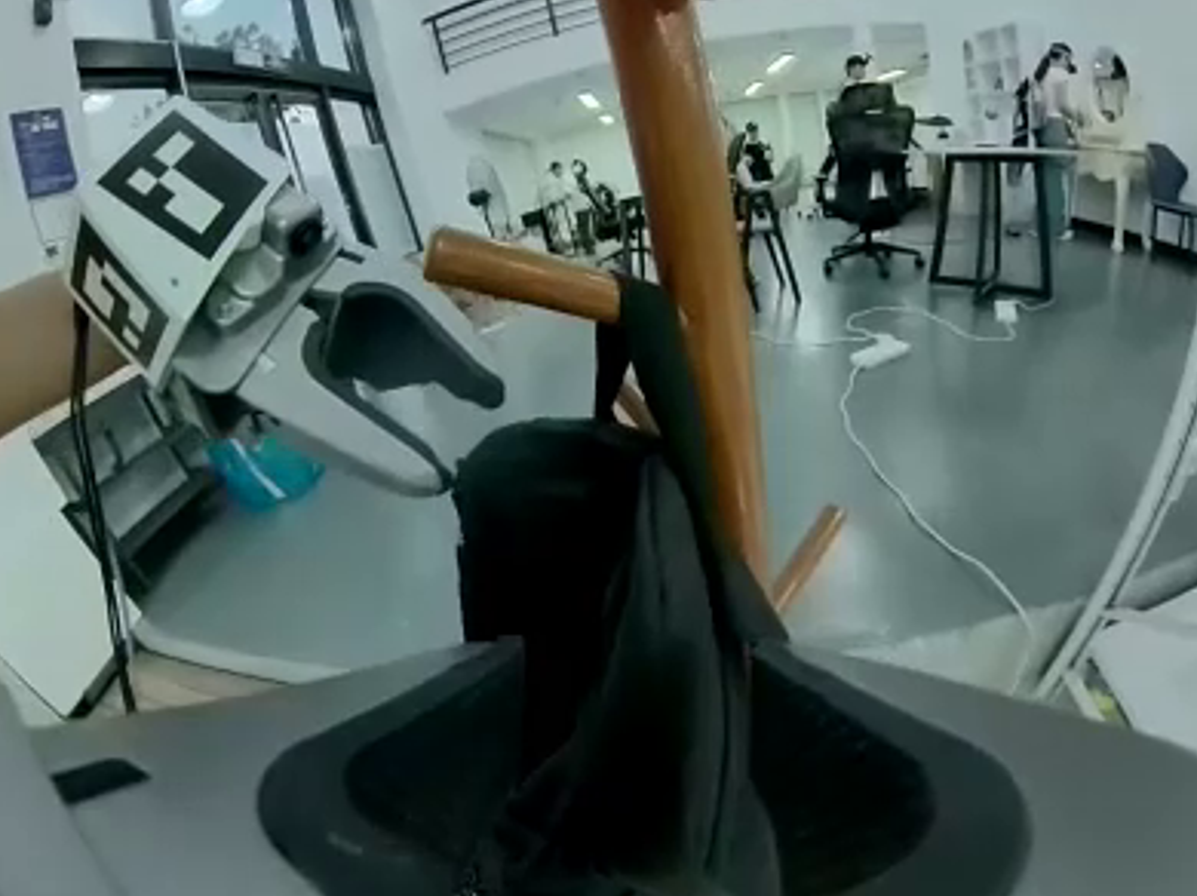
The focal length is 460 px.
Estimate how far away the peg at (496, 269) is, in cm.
14.3
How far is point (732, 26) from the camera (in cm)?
403.0
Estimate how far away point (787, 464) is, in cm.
128.2
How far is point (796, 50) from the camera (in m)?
4.136
